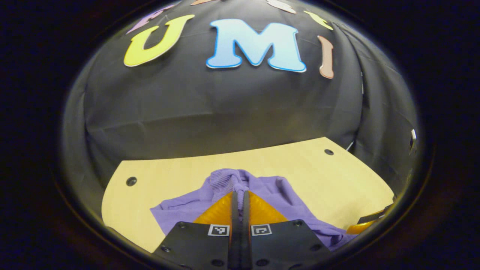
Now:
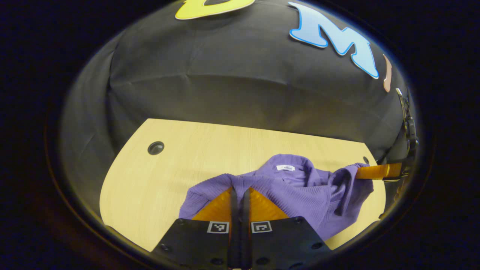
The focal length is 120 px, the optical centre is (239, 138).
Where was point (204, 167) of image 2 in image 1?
[165, 192]
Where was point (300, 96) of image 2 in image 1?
[230, 119]
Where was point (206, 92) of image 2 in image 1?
[158, 133]
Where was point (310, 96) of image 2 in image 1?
[238, 116]
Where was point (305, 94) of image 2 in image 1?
[233, 116]
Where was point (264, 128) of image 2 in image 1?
[212, 154]
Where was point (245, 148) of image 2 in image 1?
[196, 173]
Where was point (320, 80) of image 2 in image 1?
[242, 99]
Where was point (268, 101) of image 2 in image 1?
[205, 131]
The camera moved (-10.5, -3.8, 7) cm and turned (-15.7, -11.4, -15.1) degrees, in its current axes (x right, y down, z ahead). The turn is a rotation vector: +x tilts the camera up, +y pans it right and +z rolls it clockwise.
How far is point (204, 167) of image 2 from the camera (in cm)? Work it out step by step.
In image 1: (165, 192)
Lens distortion: too large to triangulate
Depth ≈ 29.0 cm
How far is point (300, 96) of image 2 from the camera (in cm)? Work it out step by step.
In image 1: (230, 119)
Lens distortion: too large to triangulate
Depth ≈ 31.5 cm
